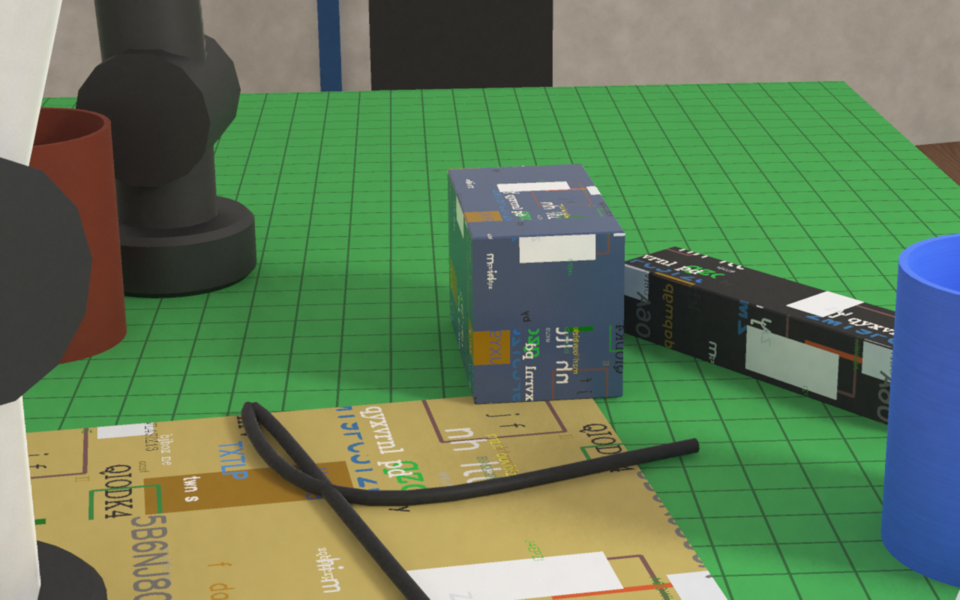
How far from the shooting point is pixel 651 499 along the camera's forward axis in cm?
76.3

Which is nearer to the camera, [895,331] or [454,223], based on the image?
[895,331]

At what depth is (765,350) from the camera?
88.2 cm

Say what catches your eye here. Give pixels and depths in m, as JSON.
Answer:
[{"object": "box", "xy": [535, 283], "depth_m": 0.845}]

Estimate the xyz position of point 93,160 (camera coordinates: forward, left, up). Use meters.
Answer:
(0.909, 0.191, 0.069)

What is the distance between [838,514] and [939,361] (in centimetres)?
10.4

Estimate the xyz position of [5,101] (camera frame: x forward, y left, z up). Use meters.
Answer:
(0.553, 0.142, 0.060)

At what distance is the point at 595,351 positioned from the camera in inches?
33.83

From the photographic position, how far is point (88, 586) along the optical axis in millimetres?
621

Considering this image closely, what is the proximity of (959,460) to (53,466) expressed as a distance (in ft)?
1.256

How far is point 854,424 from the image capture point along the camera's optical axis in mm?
837

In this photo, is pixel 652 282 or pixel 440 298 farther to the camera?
pixel 440 298

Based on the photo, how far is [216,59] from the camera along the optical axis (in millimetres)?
1035

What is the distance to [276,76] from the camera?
347.2 cm

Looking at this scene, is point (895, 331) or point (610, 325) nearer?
point (895, 331)

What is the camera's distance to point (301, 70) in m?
3.483

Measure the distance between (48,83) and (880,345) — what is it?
2731 mm

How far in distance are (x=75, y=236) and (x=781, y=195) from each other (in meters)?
0.712
